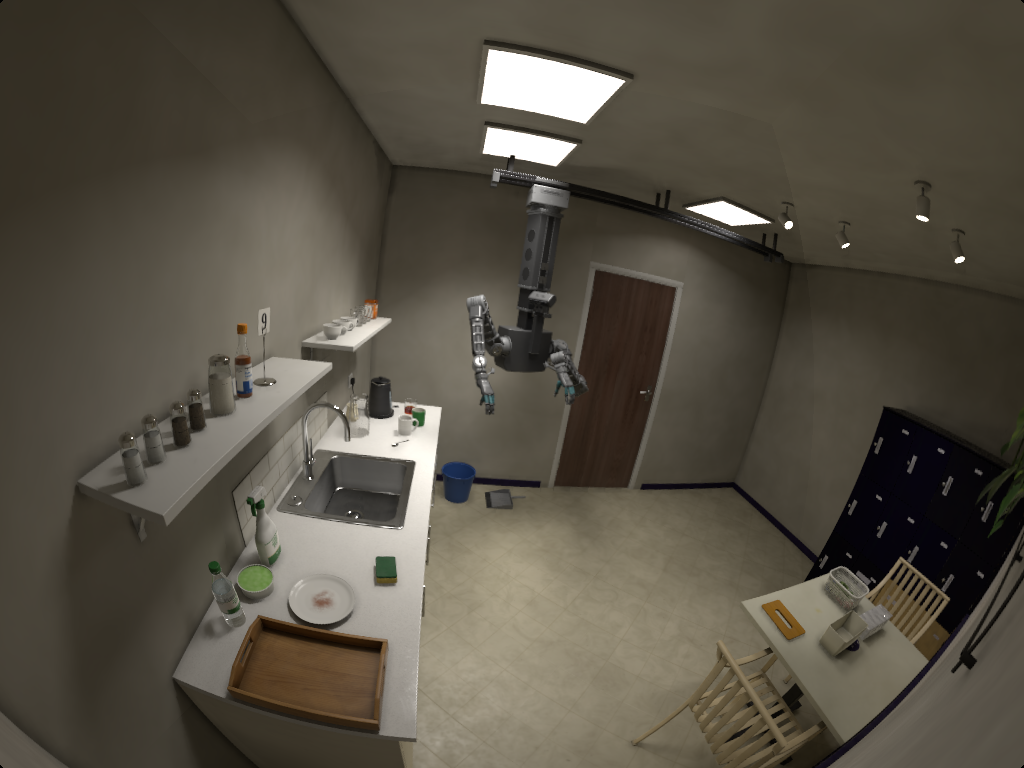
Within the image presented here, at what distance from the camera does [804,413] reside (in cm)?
294.4

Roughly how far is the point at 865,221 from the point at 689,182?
1.108 metres

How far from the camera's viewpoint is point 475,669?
1.563m

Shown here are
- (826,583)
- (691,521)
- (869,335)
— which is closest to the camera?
(826,583)

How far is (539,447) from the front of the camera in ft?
11.002

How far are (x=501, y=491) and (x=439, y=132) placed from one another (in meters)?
2.784

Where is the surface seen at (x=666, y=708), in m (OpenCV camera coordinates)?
(0.785, 1.648, 1.349)

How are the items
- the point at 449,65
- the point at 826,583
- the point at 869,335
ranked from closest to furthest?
the point at 449,65 < the point at 826,583 < the point at 869,335

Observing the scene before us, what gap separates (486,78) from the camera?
1.093 m

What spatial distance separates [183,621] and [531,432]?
2.903m

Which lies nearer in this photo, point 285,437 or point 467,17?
point 467,17

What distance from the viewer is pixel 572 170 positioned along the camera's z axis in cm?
222.9

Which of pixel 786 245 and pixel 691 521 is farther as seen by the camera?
pixel 691 521

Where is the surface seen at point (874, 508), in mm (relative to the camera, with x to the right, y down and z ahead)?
(2496, 857, 1707)

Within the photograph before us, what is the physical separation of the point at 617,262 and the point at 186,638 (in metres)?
3.358

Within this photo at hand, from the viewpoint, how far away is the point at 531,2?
0.650 meters

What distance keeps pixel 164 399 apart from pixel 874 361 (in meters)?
4.075

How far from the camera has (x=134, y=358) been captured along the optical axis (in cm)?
49.6

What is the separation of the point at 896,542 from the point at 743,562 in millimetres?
1324

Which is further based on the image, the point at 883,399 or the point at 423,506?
the point at 883,399

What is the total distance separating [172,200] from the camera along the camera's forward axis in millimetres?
516

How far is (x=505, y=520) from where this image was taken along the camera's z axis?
114.31 inches

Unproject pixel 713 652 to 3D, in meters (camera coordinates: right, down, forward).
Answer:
(1.212, 1.615, 1.693)
